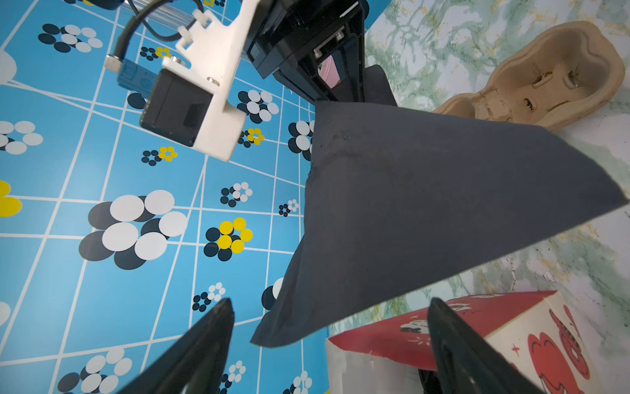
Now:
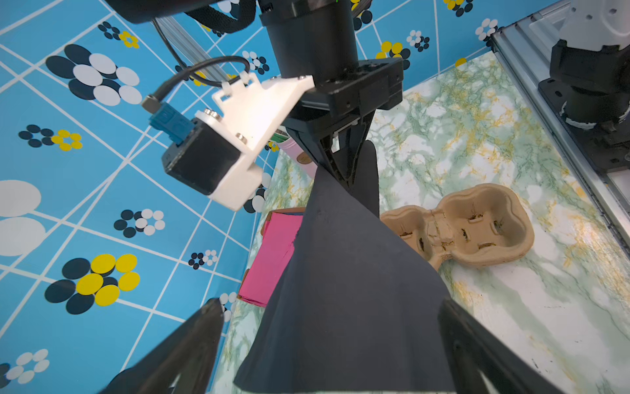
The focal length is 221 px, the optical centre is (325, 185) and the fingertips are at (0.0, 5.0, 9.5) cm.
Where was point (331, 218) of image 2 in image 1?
[352, 134]
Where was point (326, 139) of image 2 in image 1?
[308, 62]
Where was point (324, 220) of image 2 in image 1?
[344, 140]
